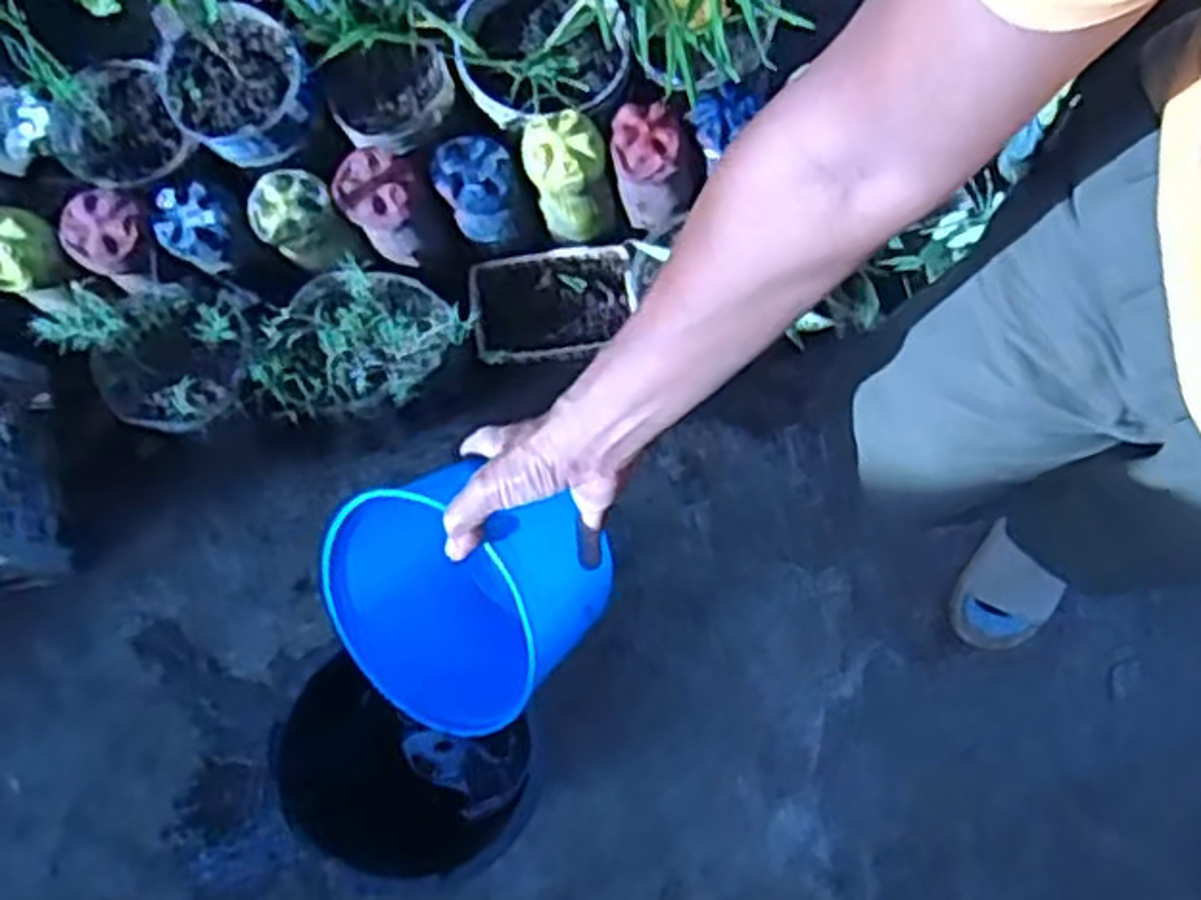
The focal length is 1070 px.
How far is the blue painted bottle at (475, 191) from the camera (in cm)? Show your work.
Edge pixels: (476, 134), (476, 245)
Actual size ≈ 13.2 cm
Size in pixels = 245 - 134 = 111 px
Distance = focal length * actual size / size in pixels = 1070 * 13.2 / 111 = 127.2 cm
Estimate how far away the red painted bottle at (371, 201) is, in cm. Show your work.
Edge pixels: (385, 151), (385, 259)
Actual size ≈ 12.8 cm
Size in pixels = 259 - 151 = 108 px
Distance = focal length * actual size / size in pixels = 1070 * 12.8 / 108 = 126.8 cm
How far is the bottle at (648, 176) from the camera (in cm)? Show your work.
Edge pixels: (634, 102), (661, 234)
Actual size ≈ 16.2 cm
Size in pixels = sqrt((661 - 634)^2 + (234 - 102)^2) = 135 px
Distance = focal length * actual size / size in pixels = 1070 * 16.2 / 135 = 128.4 cm
